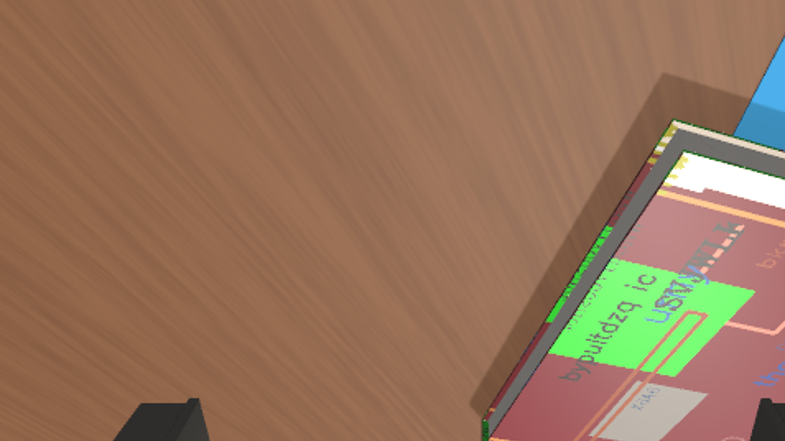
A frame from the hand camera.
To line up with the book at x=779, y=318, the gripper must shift right.
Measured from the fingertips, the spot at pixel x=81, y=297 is 14.9cm away.
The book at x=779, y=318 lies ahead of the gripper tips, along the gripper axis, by 7.0cm.
